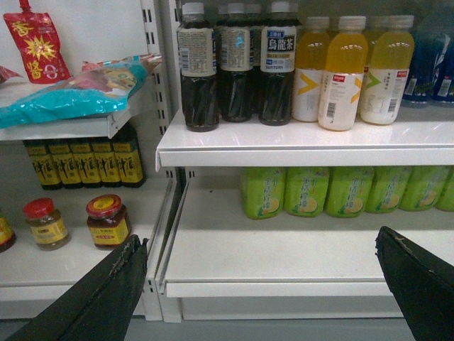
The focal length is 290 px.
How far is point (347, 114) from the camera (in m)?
0.510
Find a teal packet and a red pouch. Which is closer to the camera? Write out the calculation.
Teal packet: at (70, 92), depth ≈ 43.5 cm
Red pouch: at (36, 42), depth ≈ 66.4 cm
Depths: 43.5 < 66.4
Answer: teal packet
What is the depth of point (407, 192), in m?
0.712
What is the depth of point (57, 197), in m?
0.829
